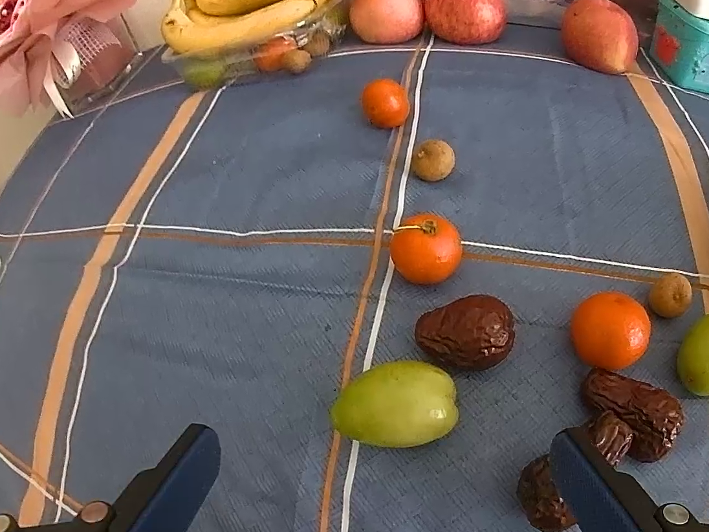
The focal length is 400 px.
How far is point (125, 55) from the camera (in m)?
0.420
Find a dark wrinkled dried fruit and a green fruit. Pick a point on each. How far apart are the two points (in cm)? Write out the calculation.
Dark wrinkled dried fruit: pixel (469, 332), depth ≈ 16.8 cm
Green fruit: pixel (401, 402), depth ≈ 15.4 cm
Difference in the image plane ≈ 4.0 cm
Depth difference = 16.8 − 15.4 = 1.4 cm
Total distance = √(difference in the image plane² + depth difference²) = √(4.0² + 1.4²) = 4.2 cm
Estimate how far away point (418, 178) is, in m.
0.240
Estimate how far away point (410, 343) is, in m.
0.197
